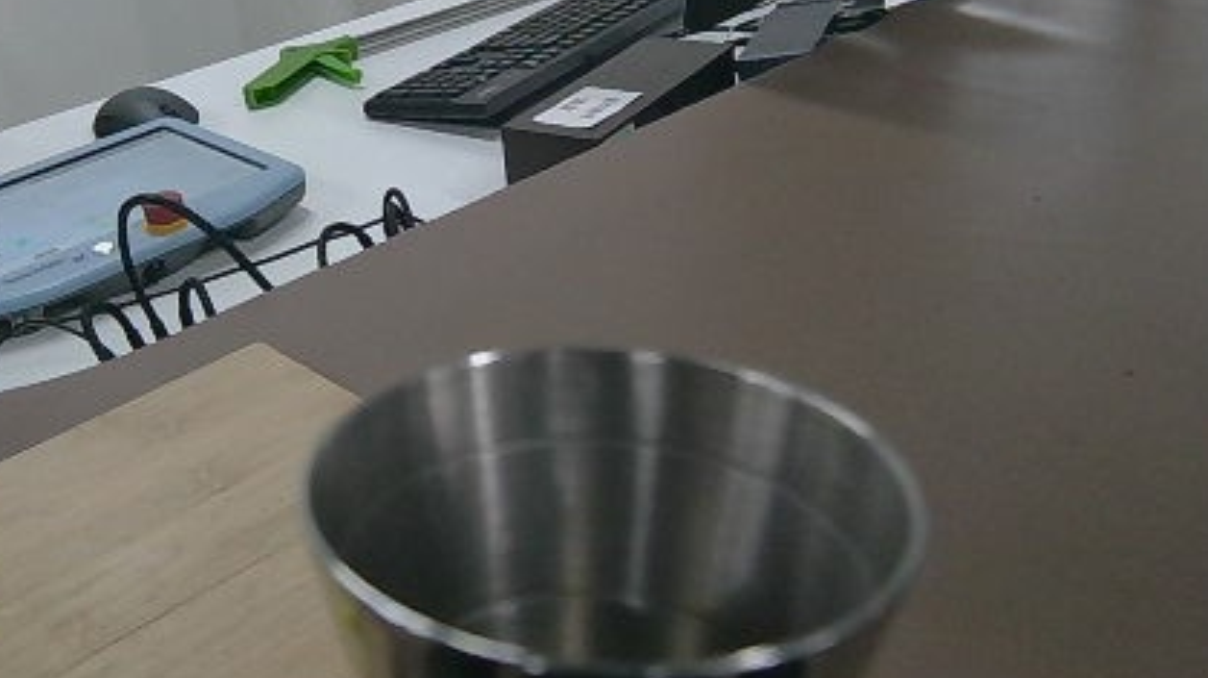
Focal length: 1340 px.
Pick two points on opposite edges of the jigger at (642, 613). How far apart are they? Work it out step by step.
Actual span ~ 8.3 cm
Edges: (335, 613), (889, 613)
Span in the image = 889 - 335 = 554 px
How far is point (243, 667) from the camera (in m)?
0.401
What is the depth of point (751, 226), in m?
0.686
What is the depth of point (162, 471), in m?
0.502
